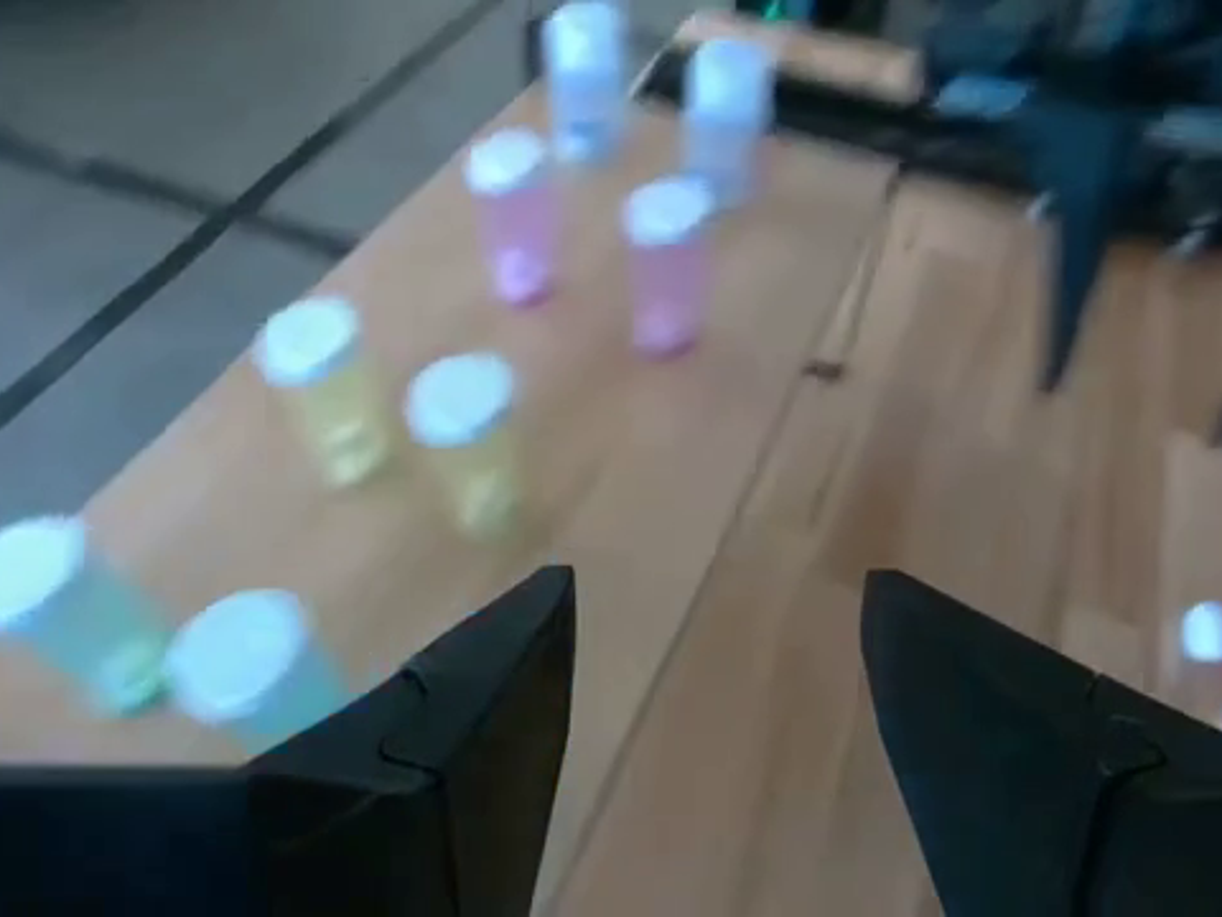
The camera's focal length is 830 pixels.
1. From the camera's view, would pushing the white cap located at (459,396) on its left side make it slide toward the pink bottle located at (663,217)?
Yes.
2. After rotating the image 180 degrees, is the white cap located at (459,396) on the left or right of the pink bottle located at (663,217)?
Right.
